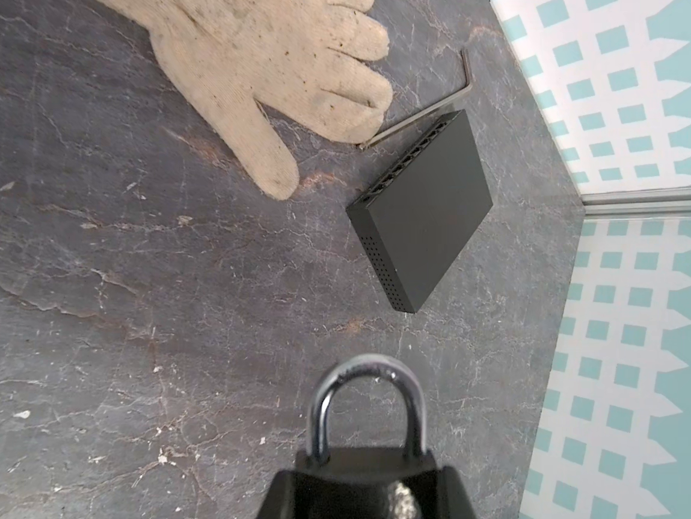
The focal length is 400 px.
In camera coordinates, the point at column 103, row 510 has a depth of 21.1 centimetres.
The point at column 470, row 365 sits 45.1 centimetres from the camera.
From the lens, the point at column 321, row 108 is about 28.4 centimetres away.
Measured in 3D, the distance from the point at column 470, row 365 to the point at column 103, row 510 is 35.9 centimetres.
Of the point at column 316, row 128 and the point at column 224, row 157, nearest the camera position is the point at column 224, row 157.
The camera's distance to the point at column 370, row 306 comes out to 33.7 centimetres.
